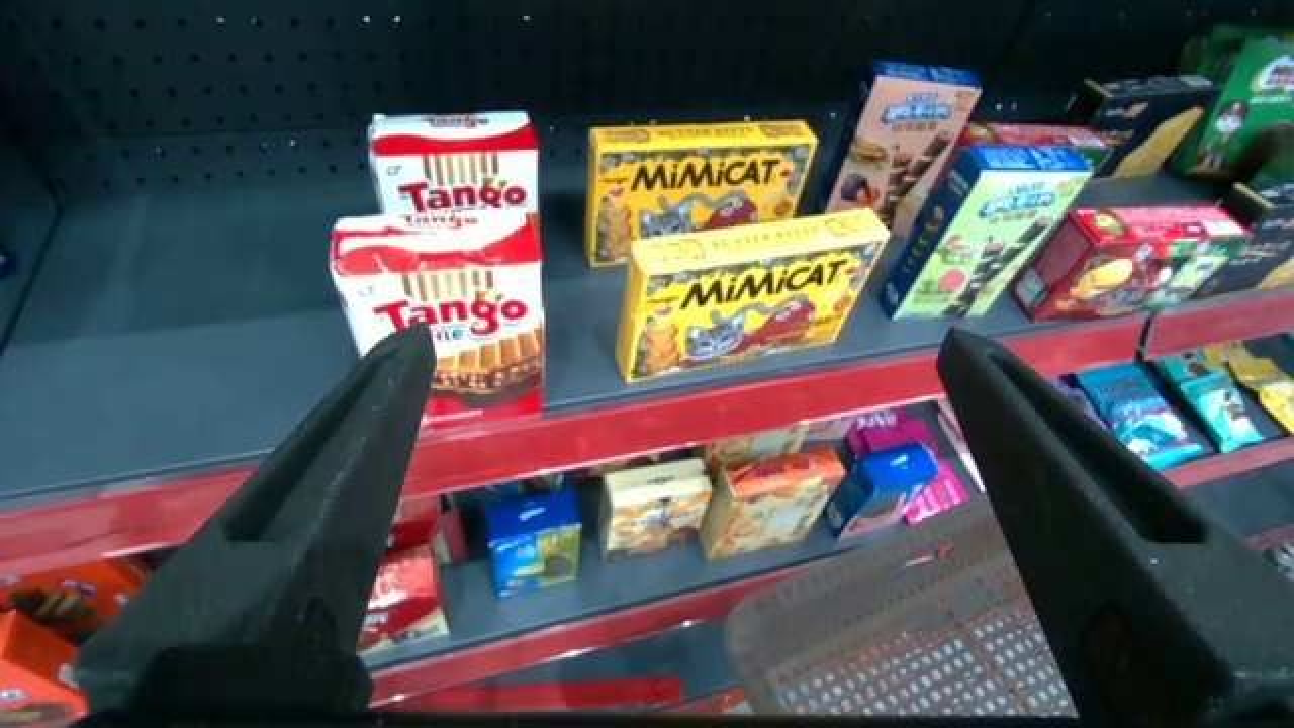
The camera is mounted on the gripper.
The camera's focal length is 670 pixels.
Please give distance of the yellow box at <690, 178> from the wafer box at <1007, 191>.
22.2 cm.
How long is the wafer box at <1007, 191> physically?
14.8 cm.
